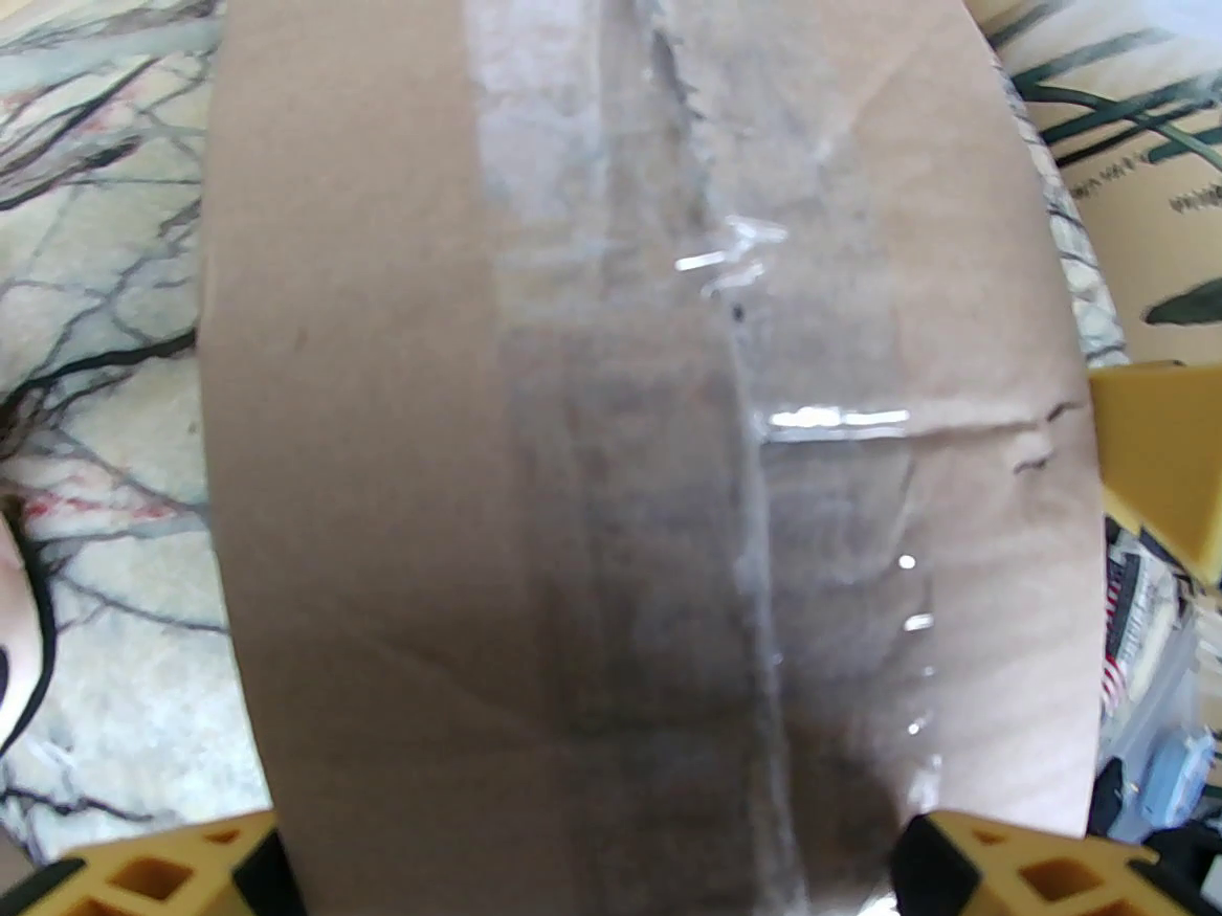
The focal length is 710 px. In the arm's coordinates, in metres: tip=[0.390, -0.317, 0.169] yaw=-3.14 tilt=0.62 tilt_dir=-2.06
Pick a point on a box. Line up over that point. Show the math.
Box: at (650, 470)
Where the gripper would land: (572, 837)
Offset right in the picture ≈ 0.006 m
Offset up in the picture ≈ 0.051 m
Picture right, in the arm's axes = (cos(yaw), sin(yaw)) = (cos(-3.14), sin(-3.14)) = (-1.000, -0.002)
Picture up, in the arm's axes = (-sin(yaw), cos(yaw)) = (0.002, -1.000)
Move = offset right · picture right + offset up · picture up = 0.006 · (-1.000, -0.002) + 0.051 · (0.002, -1.000) = (-0.006, -0.051) m
Target = tip + move = (0.390, -0.317) + (-0.006, -0.051) = (0.384, -0.368) m
Distance to move = √((-0.006)² + (-0.051)²) = 0.051 m
Lined up already (within 0.02 m)? 0.051 ≥ 0.02, so no
